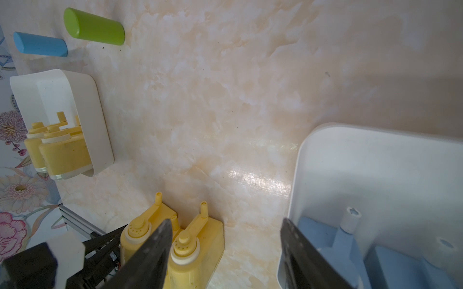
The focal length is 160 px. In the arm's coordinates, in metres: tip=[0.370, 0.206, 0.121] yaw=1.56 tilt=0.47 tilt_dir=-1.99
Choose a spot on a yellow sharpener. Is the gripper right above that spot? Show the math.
Yellow sharpener: at (143, 225)
Spot straight below the gripper: (267, 160)
Offset right in the image ≈ -0.156 m
Offset up in the image ≈ -0.103 m
Image right, in the arm's axes = (cos(yaw), sin(yaw)) = (cos(1.56), sin(1.56)) = (0.011, 1.000)
Image up, in the arm's axes = (-sin(yaw), cos(yaw)) = (-1.000, 0.011)
Move = offset right * image right + offset up * image up = -0.156 * (0.011, 1.000) + (-0.103) * (-1.000, 0.011) = (0.101, -0.157) m
New position = tip + move = (0.370, 0.206) + (0.101, -0.157) = (0.471, 0.049) m
Distance to move = sqrt(0.101^2 + (-0.157)^2) = 0.187 m
Lined up (within 0.02 m)? 0.187 >= 0.02, so no
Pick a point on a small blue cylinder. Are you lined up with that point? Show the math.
Small blue cylinder: at (52, 46)
Spot straight below the gripper: (267, 160)
Offset right in the image ≈ -0.385 m
Offset up in the image ≈ 0.141 m
Image right, in the arm's axes = (cos(yaw), sin(yaw)) = (cos(1.56), sin(1.56)) = (0.011, 1.000)
Image up, in the arm's axes = (-sin(yaw), cos(yaw)) = (-1.000, 0.011)
Move = offset right * image right + offset up * image up = -0.385 * (0.011, 1.000) + 0.141 * (-1.000, 0.011) = (-0.145, -0.383) m
New position = tip + move = (0.370, 0.206) + (-0.145, -0.383) = (0.225, -0.177) m
Distance to move = sqrt((-0.145)^2 + (-0.383)^2) = 0.410 m
Lined up (within 0.02 m)? 0.410 >= 0.02, so no
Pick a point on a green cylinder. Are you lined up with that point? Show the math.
Green cylinder: at (87, 26)
Spot straight below the gripper: (267, 160)
Offset right in the image ≈ -0.215 m
Offset up in the image ≈ 0.142 m
Image right, in the arm's axes = (cos(yaw), sin(yaw)) = (cos(1.56), sin(1.56)) = (0.011, 1.000)
Image up, in the arm's axes = (-sin(yaw), cos(yaw)) = (-1.000, 0.011)
Move = offset right * image right + offset up * image up = -0.215 * (0.011, 1.000) + 0.142 * (-1.000, 0.011) = (-0.144, -0.213) m
New position = tip + move = (0.370, 0.206) + (-0.144, -0.213) = (0.226, -0.007) m
Distance to move = sqrt((-0.144)^2 + (-0.213)^2) = 0.257 m
Lined up (within 0.02 m)? 0.257 >= 0.02, so no
